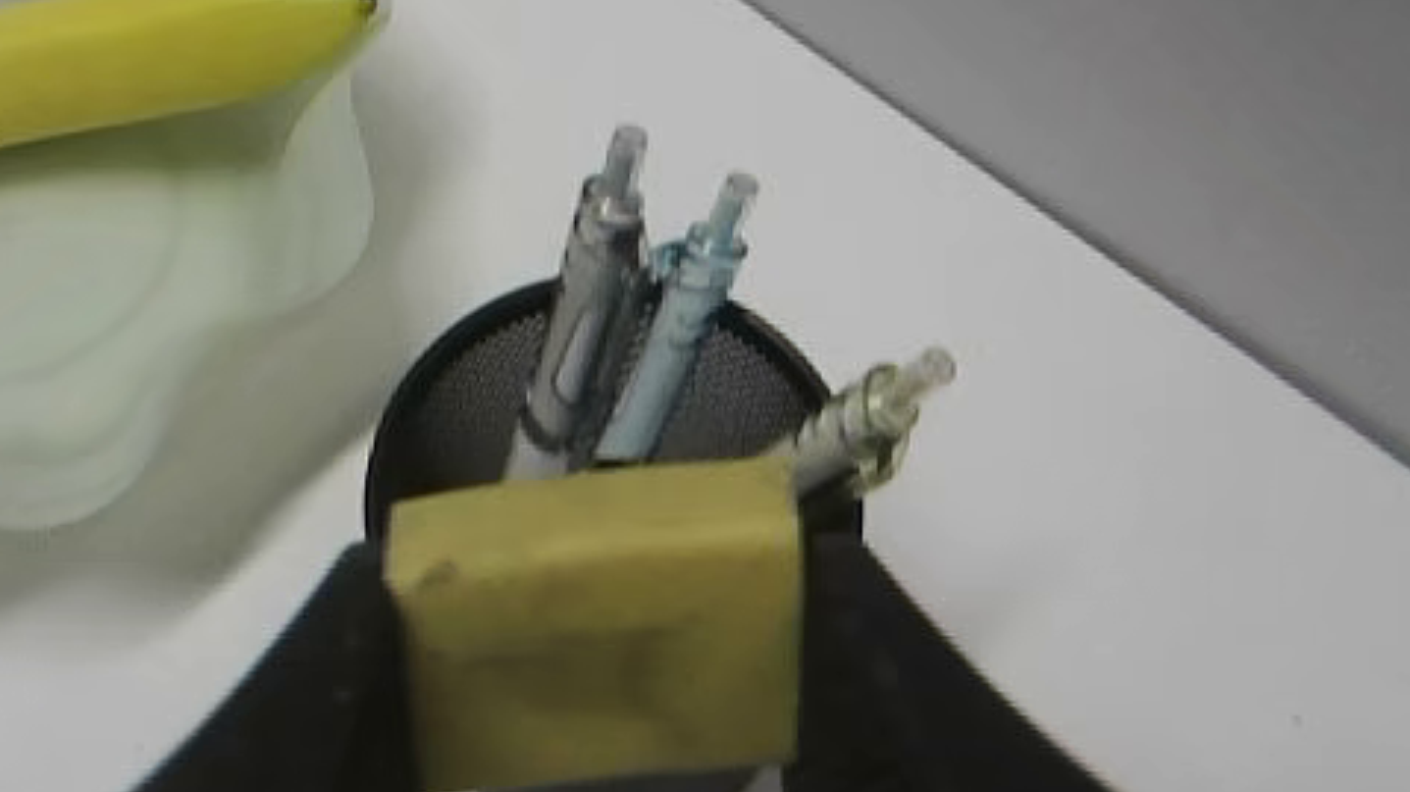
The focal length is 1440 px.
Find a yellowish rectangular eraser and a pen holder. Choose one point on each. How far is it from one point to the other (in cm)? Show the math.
Yellowish rectangular eraser: pixel (604, 628), depth ≈ 10.9 cm
Pen holder: pixel (443, 440), depth ≈ 25.6 cm
Gap across the image ≈ 3.1 cm
Depth gap = 25.6 − 10.9 = 14.7 cm
Straight-line distance = √(gap across the image² + depth gap²) = √(3.1² + 14.7²) = 15.0 cm
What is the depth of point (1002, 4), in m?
0.339
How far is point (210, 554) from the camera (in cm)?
32.4
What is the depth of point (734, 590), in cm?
10.9
